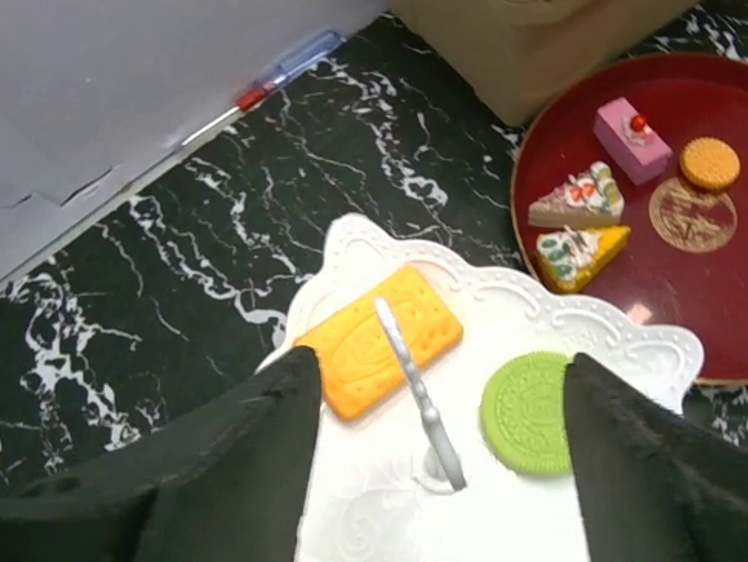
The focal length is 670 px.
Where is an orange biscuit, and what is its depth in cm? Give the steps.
Pixel: (708, 159)
Edge pixels: (681, 163), (739, 163)
Apparent size = 739 - 681 = 58 px
Physical size ≈ 4.8 cm
Depth = focal length · physical size / apparent size = 670 · 4.8 / 58 = 55.4 cm
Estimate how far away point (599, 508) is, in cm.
10.9
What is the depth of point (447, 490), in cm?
22.7
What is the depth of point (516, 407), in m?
0.23
